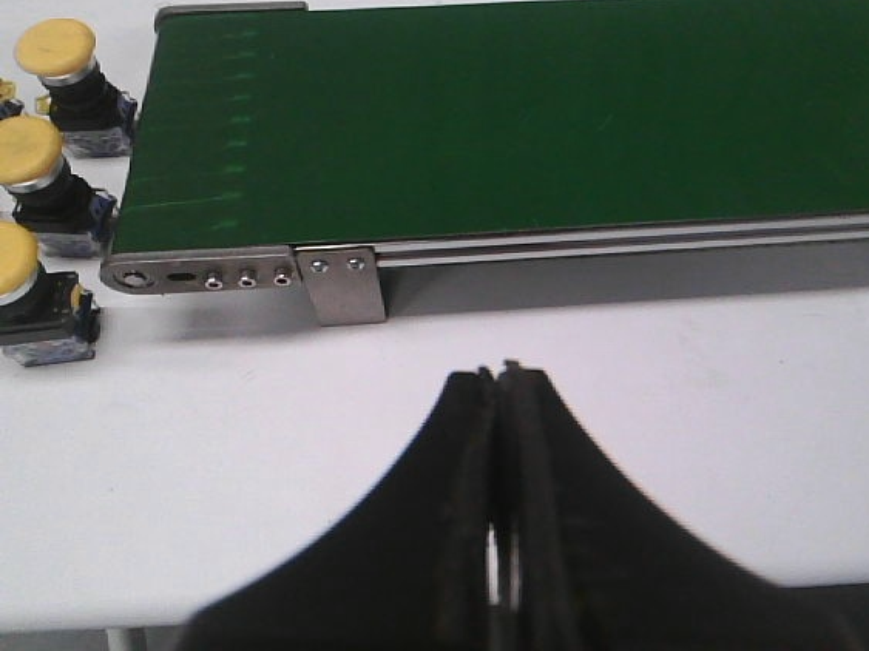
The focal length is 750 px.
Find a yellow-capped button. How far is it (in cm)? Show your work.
Location: (56, 48)
Edges: (16, 47), (94, 47)
Apparent size = 94 - 16 = 78 px
True size ≈ 3.7 cm
Distance from the camera = focal length * true size / apparent size = 750 * 3.7 / 78 = 35.6 cm
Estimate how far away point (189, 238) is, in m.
0.325
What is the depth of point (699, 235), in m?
0.342
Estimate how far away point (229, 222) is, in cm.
33.0
